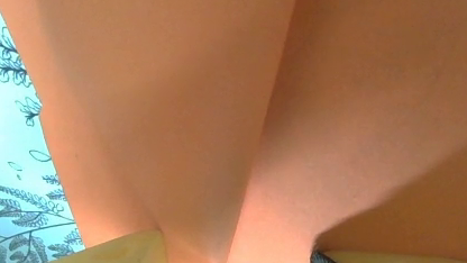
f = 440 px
Operator: my fingertips and the orange sheet located at [300, 29]: how far apart?
Robot: 5.3 centimetres
